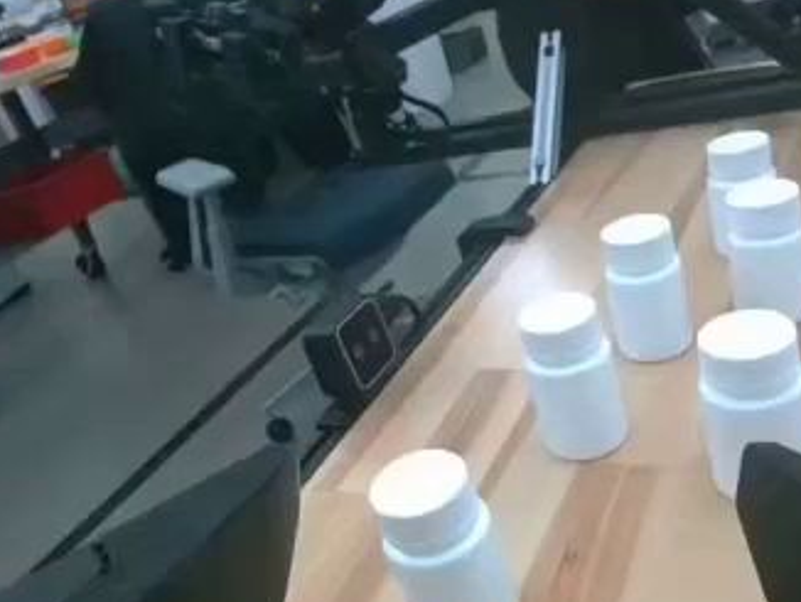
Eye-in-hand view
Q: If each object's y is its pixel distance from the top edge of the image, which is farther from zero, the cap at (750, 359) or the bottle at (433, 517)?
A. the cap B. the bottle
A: B.
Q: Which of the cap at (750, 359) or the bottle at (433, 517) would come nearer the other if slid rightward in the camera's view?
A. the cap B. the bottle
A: B.
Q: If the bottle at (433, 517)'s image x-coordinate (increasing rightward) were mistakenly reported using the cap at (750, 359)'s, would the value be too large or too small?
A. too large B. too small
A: A.
